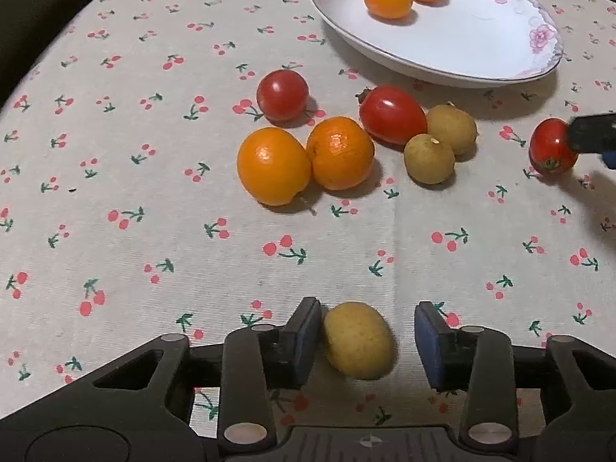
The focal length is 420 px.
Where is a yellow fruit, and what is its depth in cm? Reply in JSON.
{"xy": [271, 160], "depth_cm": 17.8}
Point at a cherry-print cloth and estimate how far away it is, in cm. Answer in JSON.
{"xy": [101, 224], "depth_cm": 17.4}
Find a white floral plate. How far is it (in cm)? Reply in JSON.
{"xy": [489, 34], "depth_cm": 29.8}
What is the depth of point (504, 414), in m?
0.066
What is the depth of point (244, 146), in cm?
18.1
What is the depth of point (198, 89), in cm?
22.8
